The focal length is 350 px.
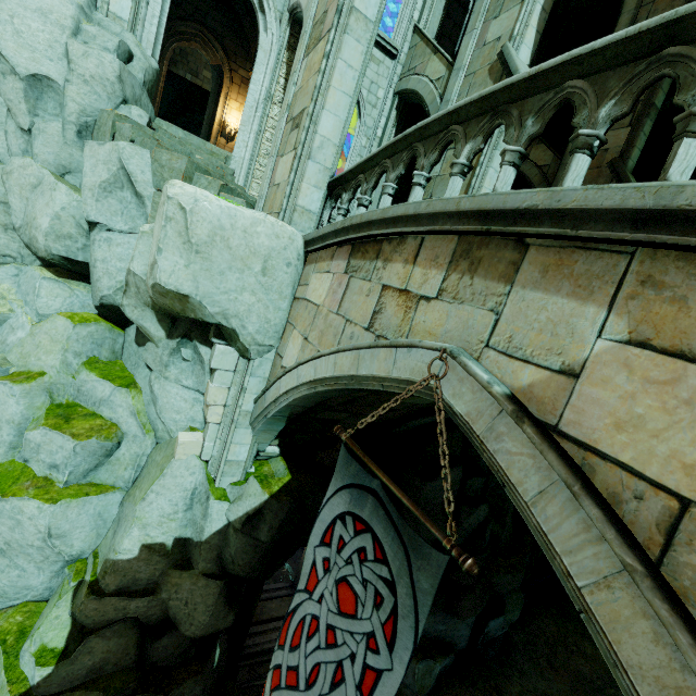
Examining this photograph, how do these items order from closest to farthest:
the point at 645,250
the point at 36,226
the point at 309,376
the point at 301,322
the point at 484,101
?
the point at 645,250
the point at 484,101
the point at 309,376
the point at 301,322
the point at 36,226

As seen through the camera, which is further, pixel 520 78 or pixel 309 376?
pixel 309 376

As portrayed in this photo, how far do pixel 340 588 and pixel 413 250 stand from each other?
3694mm

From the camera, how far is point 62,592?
7.29 m

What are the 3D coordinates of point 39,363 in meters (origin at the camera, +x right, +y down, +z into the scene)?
(-7.12, 0.36, 8.03)

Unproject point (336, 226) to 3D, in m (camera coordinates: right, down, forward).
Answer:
(-0.18, -1.89, 5.42)

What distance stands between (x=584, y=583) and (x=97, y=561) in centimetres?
942

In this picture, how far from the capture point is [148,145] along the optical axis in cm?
781

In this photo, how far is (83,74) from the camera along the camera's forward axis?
793cm

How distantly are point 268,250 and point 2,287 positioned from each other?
25.5 feet

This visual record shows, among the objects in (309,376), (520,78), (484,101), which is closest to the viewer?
(520,78)

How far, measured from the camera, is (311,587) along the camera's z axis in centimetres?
395

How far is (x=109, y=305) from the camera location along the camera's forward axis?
8.31m

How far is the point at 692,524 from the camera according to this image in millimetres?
1720

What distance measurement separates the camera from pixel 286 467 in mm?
8102

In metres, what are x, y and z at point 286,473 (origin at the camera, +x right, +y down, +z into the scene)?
(-1.40, 2.86, 7.92)

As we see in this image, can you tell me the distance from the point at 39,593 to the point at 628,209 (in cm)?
1207

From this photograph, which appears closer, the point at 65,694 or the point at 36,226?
the point at 65,694

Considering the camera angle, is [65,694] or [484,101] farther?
[65,694]

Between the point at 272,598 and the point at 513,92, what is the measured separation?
46.9ft

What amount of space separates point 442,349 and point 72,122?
10281 millimetres

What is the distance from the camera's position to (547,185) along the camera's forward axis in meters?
13.2

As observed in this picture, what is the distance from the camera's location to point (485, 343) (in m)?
2.94
